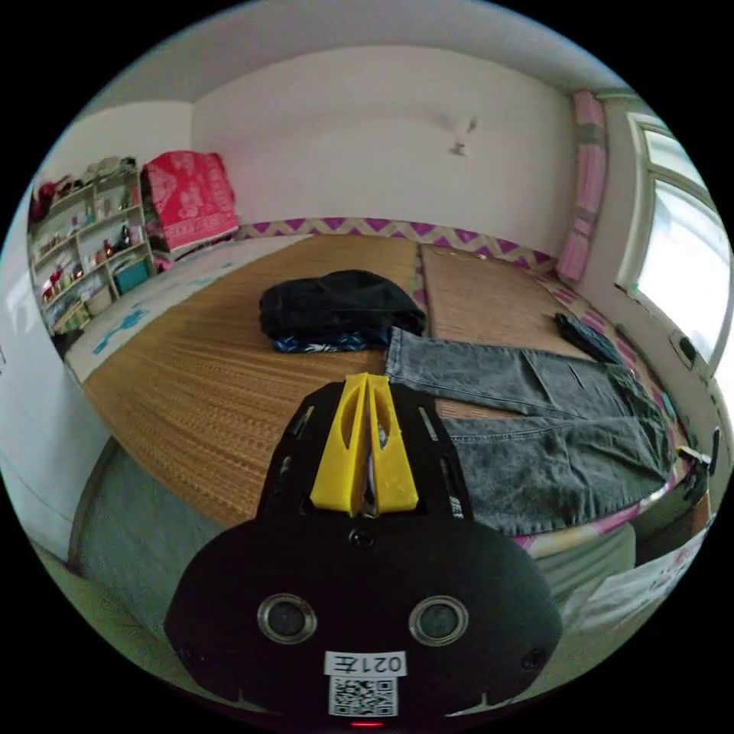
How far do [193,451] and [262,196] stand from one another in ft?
8.375

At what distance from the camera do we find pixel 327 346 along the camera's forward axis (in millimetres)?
500

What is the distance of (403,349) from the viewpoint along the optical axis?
517 millimetres

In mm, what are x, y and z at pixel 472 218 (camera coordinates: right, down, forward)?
(919, -1415, 1547)

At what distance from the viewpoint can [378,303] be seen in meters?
0.533

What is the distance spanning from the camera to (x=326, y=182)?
1.531 meters

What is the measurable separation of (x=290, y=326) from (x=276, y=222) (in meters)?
2.166

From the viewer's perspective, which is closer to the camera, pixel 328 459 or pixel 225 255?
pixel 328 459

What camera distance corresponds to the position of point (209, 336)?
0.561 meters

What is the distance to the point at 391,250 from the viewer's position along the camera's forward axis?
54.59 inches

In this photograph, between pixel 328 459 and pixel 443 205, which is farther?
pixel 443 205

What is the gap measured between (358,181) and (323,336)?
6.311ft

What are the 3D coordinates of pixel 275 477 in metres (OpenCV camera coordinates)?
(-0.034, 0.036, 0.066)

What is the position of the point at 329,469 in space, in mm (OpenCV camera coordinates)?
(-15, 33, 71)

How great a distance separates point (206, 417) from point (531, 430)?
664 millimetres

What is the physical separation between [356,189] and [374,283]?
5.588ft

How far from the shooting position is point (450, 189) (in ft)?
4.651

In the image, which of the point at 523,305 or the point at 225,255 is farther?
the point at 225,255

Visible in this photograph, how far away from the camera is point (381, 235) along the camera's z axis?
1.792 m

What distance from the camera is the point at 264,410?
37.8 centimetres

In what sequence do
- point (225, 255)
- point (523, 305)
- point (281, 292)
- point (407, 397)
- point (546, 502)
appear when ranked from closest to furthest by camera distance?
point (407, 397)
point (546, 502)
point (281, 292)
point (523, 305)
point (225, 255)

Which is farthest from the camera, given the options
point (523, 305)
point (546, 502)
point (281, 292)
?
point (523, 305)

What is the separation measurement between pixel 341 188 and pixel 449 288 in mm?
1602
